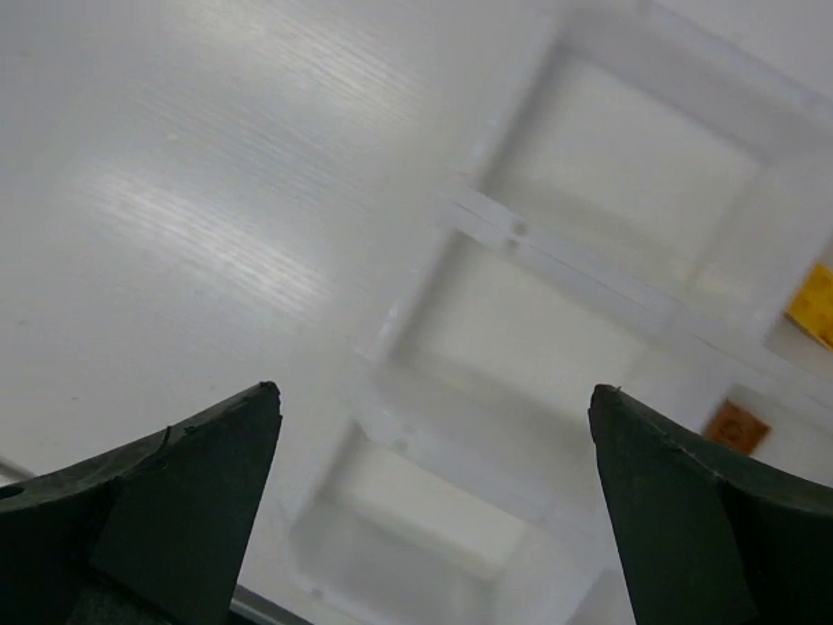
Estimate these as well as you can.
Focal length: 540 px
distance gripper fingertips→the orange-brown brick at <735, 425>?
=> 270 millimeters.
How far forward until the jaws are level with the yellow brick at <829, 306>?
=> 129 millimeters.
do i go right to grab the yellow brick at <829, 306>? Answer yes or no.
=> Yes.
